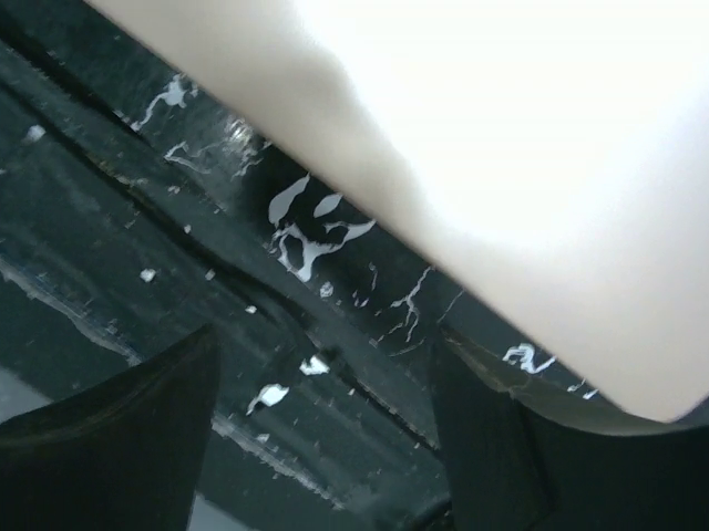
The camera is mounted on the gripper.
camera range gap the spot at column 316, row 403 over the spot at column 228, row 184: 52 millimeters.
the spot at column 444, row 316 z-depth: 243 millimeters.
more distant: the spot at column 78, row 212 or the spot at column 36, row 403: The spot at column 36, row 403.
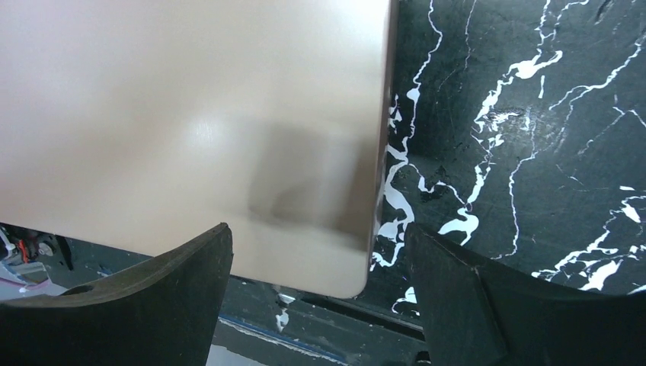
camera range gap the spot at column 447, row 90 over the spot at column 272, row 130: 40 millimeters.
the spot at column 529, row 184 z-depth: 192 millimeters.
